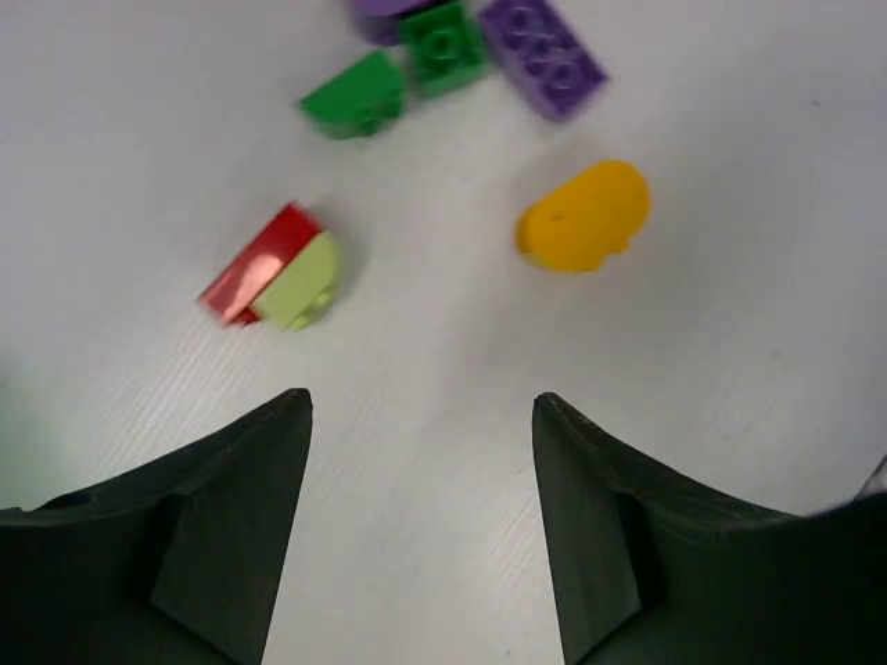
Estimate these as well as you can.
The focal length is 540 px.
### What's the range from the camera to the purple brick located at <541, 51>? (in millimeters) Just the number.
258

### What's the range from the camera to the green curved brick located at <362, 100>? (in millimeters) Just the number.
243

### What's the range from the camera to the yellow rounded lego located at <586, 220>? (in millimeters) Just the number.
254

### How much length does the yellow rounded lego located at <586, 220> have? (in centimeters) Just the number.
6.4

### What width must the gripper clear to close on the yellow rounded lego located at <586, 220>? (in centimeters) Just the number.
3.8

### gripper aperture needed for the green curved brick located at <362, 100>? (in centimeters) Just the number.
4.4

